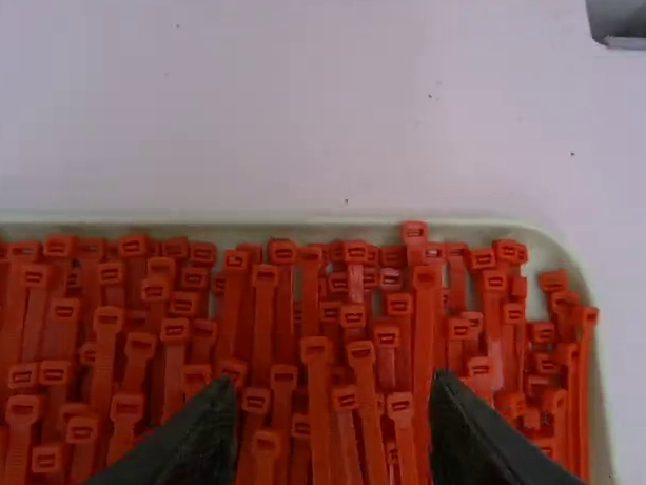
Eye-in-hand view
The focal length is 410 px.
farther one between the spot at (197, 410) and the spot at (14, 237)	spot at (14, 237)
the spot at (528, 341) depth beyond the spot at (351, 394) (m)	0.022
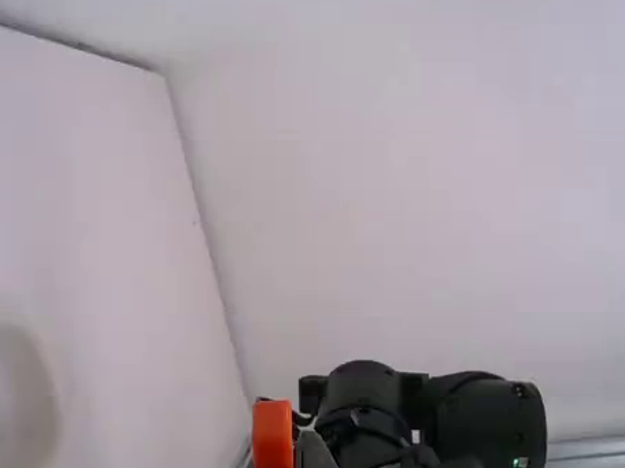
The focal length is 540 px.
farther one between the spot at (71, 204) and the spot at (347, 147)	spot at (347, 147)
